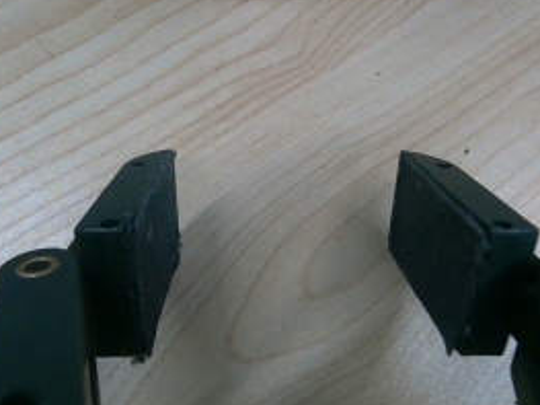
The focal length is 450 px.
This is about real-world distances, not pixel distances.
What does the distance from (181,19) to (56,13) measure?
0.130ft

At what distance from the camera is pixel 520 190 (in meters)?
0.12

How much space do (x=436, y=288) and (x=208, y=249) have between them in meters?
0.05

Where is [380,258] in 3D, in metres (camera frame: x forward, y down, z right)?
(0.107, 0.013, 0.026)

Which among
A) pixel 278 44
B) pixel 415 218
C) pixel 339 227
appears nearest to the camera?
pixel 415 218

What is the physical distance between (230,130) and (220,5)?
0.05 metres

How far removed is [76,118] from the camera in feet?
0.40

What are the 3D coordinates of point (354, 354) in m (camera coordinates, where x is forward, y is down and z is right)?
(0.097, 0.033, 0.018)

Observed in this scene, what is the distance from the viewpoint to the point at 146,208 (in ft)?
0.25

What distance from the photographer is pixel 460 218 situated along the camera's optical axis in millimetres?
73

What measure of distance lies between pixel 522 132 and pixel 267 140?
0.233 ft

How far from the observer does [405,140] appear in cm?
12.3

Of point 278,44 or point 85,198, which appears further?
point 278,44

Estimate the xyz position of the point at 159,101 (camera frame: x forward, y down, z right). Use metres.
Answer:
(0.125, -0.028, -0.031)

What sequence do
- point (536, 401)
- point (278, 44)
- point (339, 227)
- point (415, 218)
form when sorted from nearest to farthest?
point (536, 401)
point (415, 218)
point (339, 227)
point (278, 44)

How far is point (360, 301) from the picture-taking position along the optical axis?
4.04 inches

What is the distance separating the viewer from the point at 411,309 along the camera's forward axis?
102 millimetres

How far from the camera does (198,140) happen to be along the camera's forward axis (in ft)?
0.39

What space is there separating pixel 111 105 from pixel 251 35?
48 millimetres

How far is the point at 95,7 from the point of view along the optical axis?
13.9cm

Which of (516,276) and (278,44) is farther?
(278,44)

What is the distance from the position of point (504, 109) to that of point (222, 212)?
86 mm
